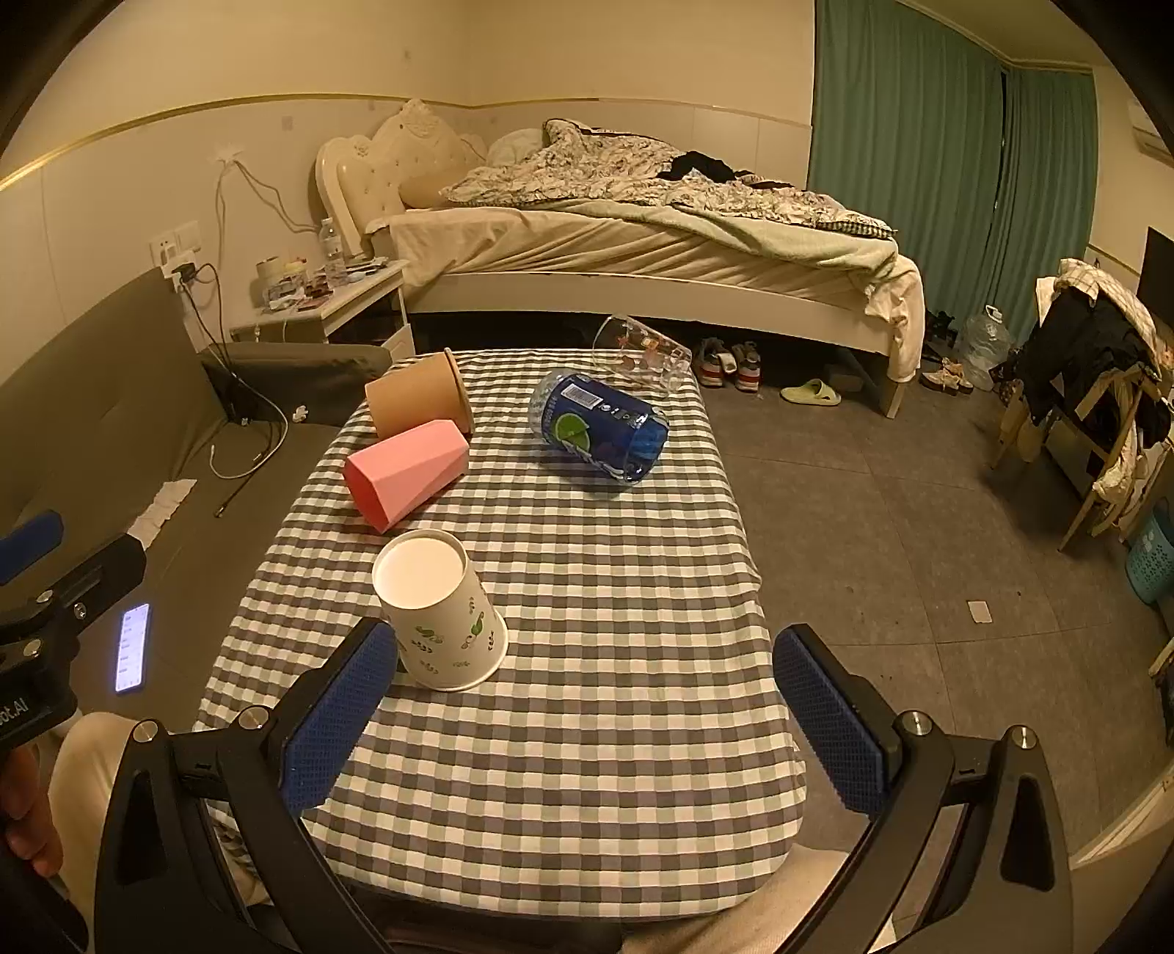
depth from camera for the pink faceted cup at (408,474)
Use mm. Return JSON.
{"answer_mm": 325}
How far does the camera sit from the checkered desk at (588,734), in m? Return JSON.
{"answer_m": 0.231}
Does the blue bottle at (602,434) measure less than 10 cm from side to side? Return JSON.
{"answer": true}
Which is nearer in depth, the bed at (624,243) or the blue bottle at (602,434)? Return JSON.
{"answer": "blue bottle"}
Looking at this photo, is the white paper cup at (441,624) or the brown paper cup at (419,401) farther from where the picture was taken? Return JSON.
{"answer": "brown paper cup"}
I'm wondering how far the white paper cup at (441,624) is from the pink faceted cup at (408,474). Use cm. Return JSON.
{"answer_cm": 15.1}
